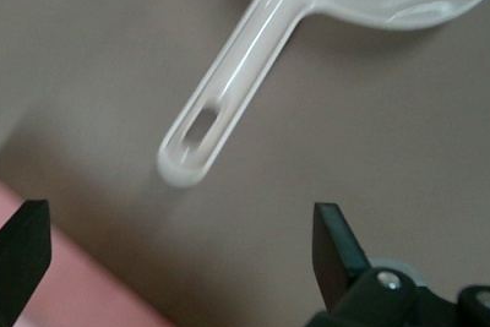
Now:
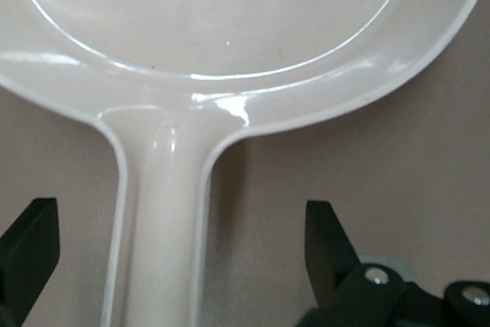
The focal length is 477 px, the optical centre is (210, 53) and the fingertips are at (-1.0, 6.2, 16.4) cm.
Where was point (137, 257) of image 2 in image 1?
[239, 44]
